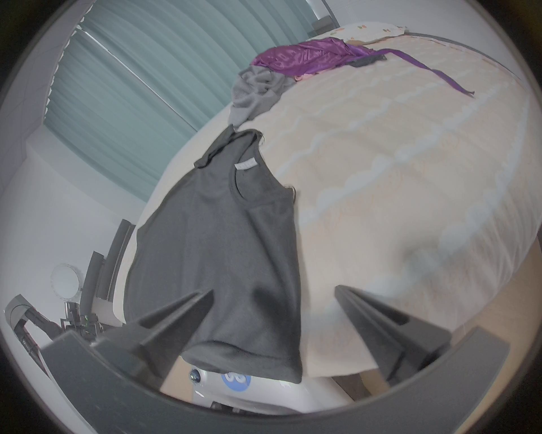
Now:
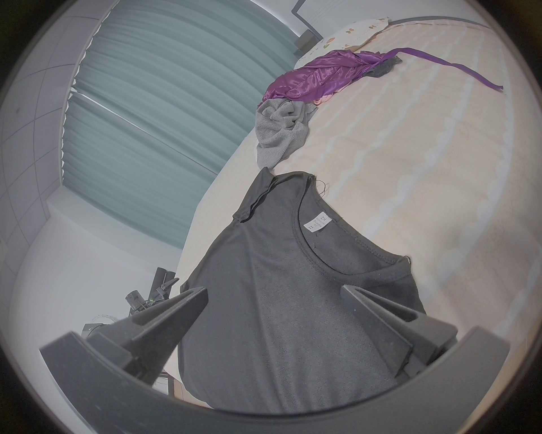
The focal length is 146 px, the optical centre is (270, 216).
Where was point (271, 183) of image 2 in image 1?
[230, 137]
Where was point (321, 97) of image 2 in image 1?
[303, 75]
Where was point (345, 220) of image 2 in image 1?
[266, 165]
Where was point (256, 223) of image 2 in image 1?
[209, 169]
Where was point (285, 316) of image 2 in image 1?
[202, 236]
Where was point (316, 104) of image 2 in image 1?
[296, 80]
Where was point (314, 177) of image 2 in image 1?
[261, 134]
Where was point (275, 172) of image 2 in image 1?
[238, 129]
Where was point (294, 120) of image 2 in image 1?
[267, 88]
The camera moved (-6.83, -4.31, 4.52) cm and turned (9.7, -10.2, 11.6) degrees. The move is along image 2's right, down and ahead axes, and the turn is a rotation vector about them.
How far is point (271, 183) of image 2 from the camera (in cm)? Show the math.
Same point in image 1: (230, 137)
Lens distortion: too large to triangulate
Depth ≈ 30.9 cm
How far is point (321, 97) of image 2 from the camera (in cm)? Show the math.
Same point in image 1: (303, 75)
Lens distortion: too large to triangulate
Depth ≈ 33.5 cm
